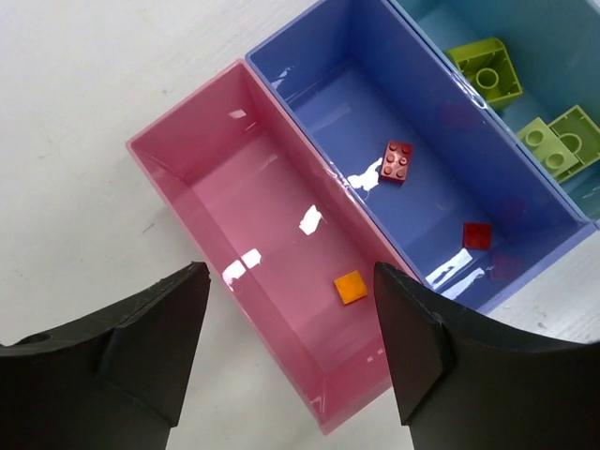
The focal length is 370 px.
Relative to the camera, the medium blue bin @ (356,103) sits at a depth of 10 inches.
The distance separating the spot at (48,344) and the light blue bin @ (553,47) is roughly 10 inches.
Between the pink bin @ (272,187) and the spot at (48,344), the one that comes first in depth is the spot at (48,344).
